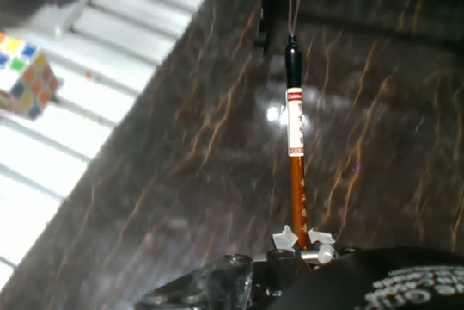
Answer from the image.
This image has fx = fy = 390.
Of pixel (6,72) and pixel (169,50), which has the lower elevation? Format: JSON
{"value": "pixel (169,50)"}
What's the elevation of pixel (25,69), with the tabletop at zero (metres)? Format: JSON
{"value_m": 0.050}
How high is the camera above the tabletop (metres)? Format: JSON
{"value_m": 0.356}
